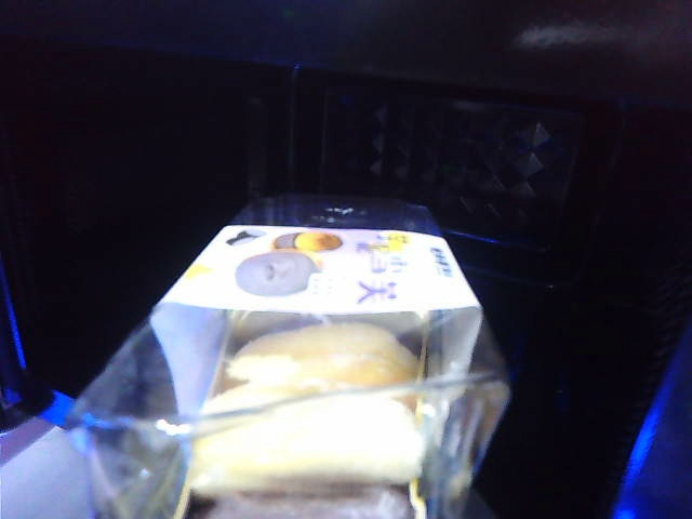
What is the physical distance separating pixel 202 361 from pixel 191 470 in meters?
0.02

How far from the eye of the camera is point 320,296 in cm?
9.6

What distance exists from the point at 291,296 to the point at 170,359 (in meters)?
0.03

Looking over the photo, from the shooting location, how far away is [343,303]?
94 mm

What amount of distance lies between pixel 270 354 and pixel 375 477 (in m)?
0.03

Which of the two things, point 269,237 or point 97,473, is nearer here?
point 97,473

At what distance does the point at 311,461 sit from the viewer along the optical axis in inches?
3.08

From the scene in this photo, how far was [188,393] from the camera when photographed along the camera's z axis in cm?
8.7

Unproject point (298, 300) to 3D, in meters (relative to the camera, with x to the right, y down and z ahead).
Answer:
(-0.010, 0.008, 0.095)

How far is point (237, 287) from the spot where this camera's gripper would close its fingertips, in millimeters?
35

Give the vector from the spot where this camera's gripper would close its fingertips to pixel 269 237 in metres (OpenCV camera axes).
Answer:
(-0.011, -0.042, 0.025)

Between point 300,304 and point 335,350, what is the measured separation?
0.036 feet

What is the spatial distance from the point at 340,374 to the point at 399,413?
0.01 m

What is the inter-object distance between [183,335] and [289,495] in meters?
0.04

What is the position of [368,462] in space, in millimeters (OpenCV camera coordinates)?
(3, 33, 79)

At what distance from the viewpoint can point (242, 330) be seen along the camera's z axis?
9.7 centimetres

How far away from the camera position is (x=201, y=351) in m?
0.09

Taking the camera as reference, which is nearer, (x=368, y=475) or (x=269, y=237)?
(x=368, y=475)

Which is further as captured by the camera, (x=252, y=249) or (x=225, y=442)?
(x=252, y=249)

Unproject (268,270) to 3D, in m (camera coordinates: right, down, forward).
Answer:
(-0.018, 0.003, 0.105)

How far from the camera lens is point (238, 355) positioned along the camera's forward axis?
3.64 inches

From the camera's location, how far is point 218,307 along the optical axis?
0.09 metres

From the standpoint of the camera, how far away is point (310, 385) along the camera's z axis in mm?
87
